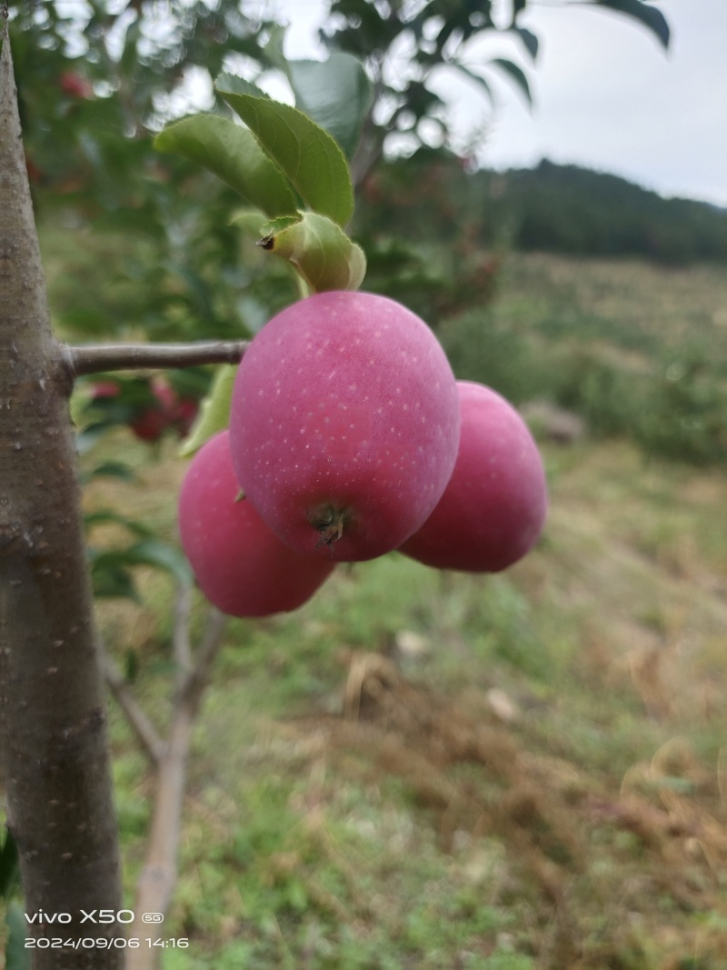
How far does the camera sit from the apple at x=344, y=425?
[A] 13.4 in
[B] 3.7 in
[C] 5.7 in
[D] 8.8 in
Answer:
[D]
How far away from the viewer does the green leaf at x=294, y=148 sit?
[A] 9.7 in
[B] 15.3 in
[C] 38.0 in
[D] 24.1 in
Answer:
[A]
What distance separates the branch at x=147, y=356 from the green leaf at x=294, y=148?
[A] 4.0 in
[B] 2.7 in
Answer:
[B]
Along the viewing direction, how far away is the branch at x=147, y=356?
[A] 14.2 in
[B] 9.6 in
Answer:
[B]
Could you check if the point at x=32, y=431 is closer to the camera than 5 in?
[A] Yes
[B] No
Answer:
[B]
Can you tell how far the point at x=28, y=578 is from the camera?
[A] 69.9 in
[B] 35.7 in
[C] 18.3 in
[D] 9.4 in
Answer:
[D]
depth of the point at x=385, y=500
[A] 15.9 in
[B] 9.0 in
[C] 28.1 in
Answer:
[B]
